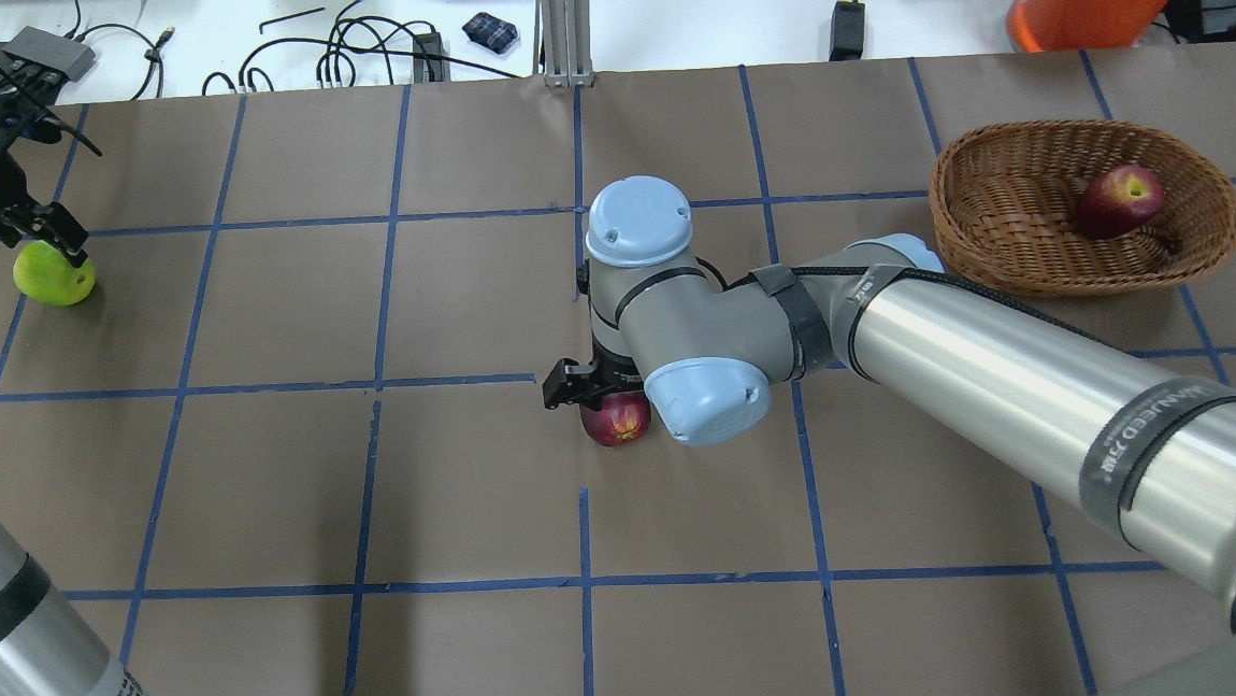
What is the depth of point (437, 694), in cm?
74.7
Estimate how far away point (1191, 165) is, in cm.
88.8
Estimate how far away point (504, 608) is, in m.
0.777
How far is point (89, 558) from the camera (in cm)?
82.9
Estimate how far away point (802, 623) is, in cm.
75.7
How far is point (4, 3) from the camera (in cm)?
132.7
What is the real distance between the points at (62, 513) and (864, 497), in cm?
88.9
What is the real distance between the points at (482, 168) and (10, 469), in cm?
68.0
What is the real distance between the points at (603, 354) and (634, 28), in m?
0.783
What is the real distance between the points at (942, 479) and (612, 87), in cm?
67.3
